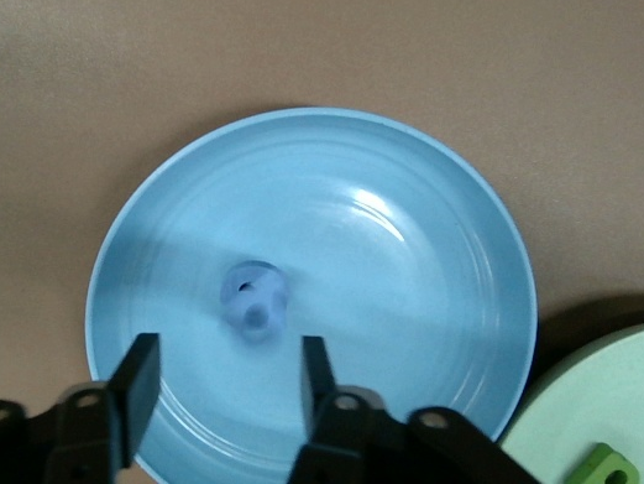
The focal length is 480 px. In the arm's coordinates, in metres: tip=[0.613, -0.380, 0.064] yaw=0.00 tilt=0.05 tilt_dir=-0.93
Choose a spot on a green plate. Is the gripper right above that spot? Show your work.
Green plate: pixel (592, 400)
Where the gripper would land: (233, 310)
Offset right in the picture ~ 0.176 m
Offset up in the picture ~ -0.054 m
Picture right, in the arm's axes = (cos(yaw), sin(yaw)) = (cos(0.00), sin(0.00)) = (1.000, 0.000)
Picture up, in the arm's axes = (-sin(yaw), cos(yaw)) = (0.000, 1.000)
Move = offset right * picture right + offset up * picture up = 0.176 * (1.000, 0.000) + (-0.054) * (0.000, 1.000) = (0.176, -0.054) m
New position = tip + move = (0.613, -0.380) + (0.176, -0.054) = (0.789, -0.434) m
Length of the move = sqrt(0.176**2 + (-0.054)**2) = 0.184 m
Lined up (within 0.02 m)? 0.184 >= 0.02, so no
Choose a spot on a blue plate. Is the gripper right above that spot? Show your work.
Blue plate: pixel (394, 245)
Where the gripper would land: (233, 310)
Offset right in the picture ~ 0.076 m
Offset up in the picture ~ 0.027 m
Picture right, in the arm's axes = (cos(yaw), sin(yaw)) = (cos(0.00), sin(0.00)) = (1.000, 0.000)
Picture up, in the arm's axes = (-sin(yaw), cos(yaw)) = (0.000, 1.000)
Move = offset right * picture right + offset up * picture up = 0.076 * (1.000, 0.000) + 0.027 * (0.000, 1.000) = (0.076, 0.027) m
New position = tip + move = (0.613, -0.380) + (0.076, 0.027) = (0.689, -0.353) m
Length of the move = sqrt(0.076**2 + 0.027**2) = 0.081 m
Lined up (within 0.02 m)? 0.081 >= 0.02, so no
